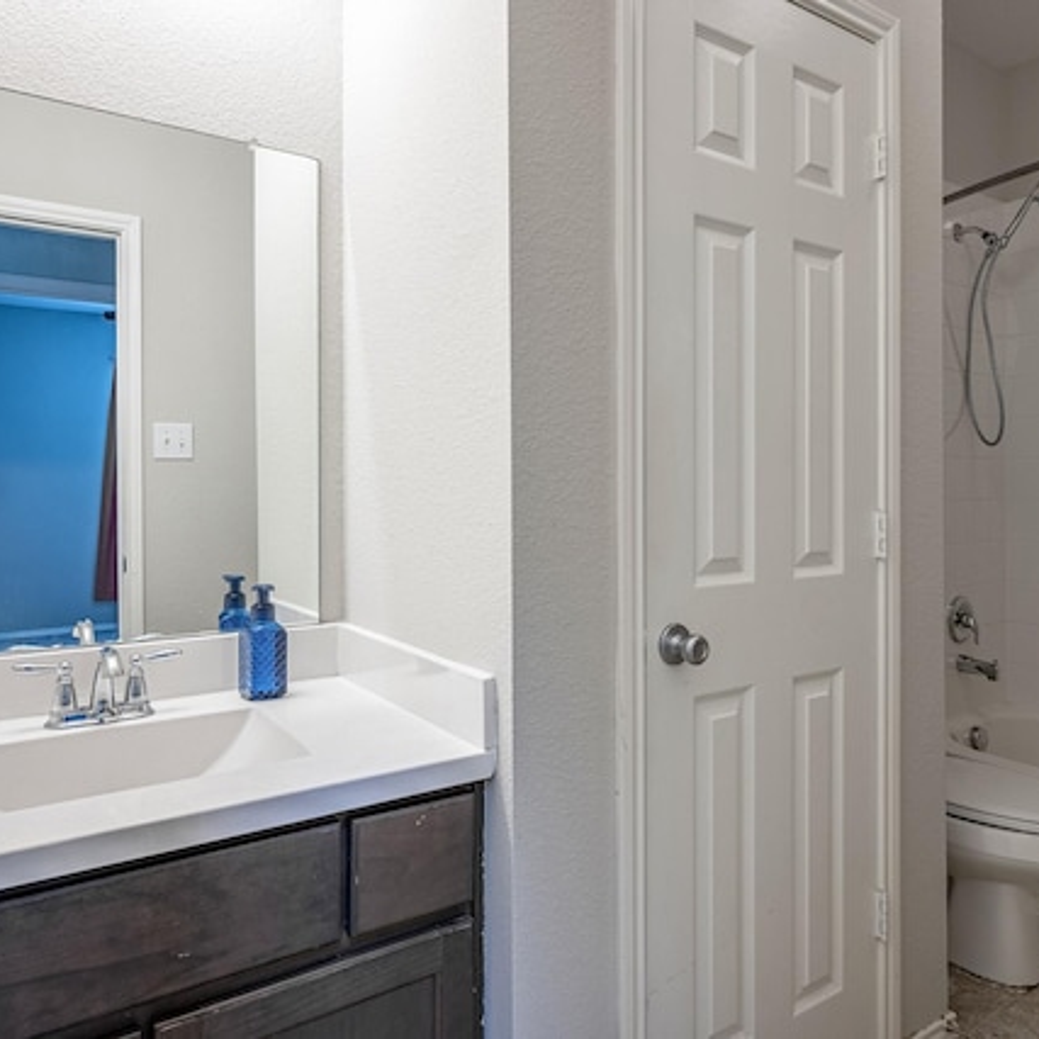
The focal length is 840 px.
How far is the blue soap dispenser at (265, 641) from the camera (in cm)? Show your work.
Edges: (265, 583), (264, 700)
Real span ≈ 20.2 cm
Span in pixels = √((265 - 264)² + (700 - 583)²) = 117 px
Distance = focal length × real span / span in pixels = 840 × 20.2 / 117 = 145.0 cm
